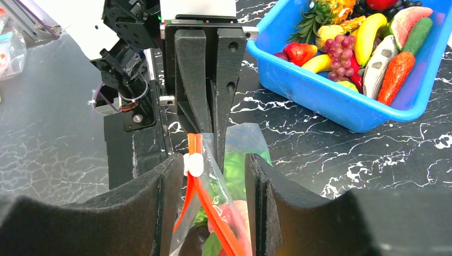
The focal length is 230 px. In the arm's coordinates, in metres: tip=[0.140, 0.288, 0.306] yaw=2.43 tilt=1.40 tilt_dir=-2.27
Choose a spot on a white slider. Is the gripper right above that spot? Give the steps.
White slider: pixel (193, 165)
Going straight down, the gripper lands at: (218, 177)
Gap right in the picture ≈ -0.015 m
Gap up in the picture ≈ -0.001 m
Picture right, in the arm's axes = (cos(yaw), sin(yaw)) = (cos(2.43), sin(2.43)) = (-0.757, 0.653)
Picture up, in the arm's axes = (-sin(yaw), cos(yaw)) = (-0.653, -0.757)
Move = gap right × picture right + gap up × picture up = -0.015 × (-0.757, 0.653) + (-0.001) × (-0.653, -0.757) = (0.012, -0.009) m
Target = tip + move = (0.140, 0.288) + (0.012, -0.009) = (0.152, 0.279) m
Length of the move = √(0.012² + (-0.009)²) = 0.015 m
Lined up (within 0.02 m)? 0.015 < 0.02, so yes
